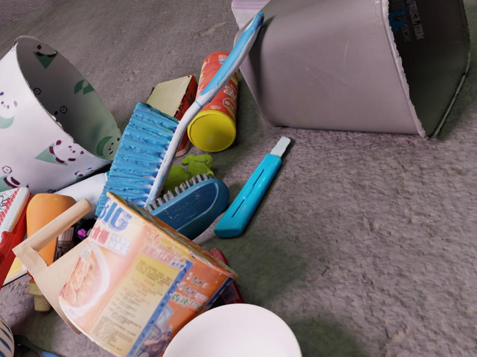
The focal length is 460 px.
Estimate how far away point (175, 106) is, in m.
0.738
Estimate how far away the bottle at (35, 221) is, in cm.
58.9
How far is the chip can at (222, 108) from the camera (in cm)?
74.6
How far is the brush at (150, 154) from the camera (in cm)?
57.9
